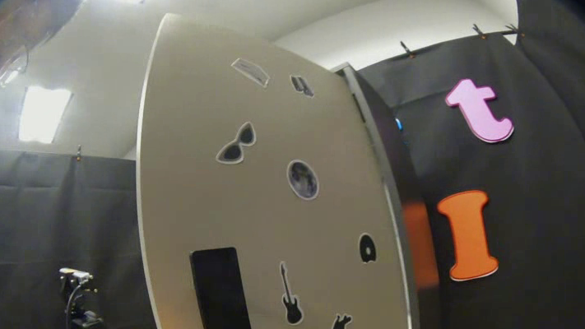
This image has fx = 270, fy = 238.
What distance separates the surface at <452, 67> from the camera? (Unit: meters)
0.758 m
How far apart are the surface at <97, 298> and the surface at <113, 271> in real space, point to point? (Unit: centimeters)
15.8 cm
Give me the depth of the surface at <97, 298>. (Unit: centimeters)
65.3 cm
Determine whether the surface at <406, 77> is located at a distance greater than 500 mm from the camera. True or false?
True
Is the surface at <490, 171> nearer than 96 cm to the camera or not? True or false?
True
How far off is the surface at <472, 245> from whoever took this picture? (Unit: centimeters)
58.1 cm
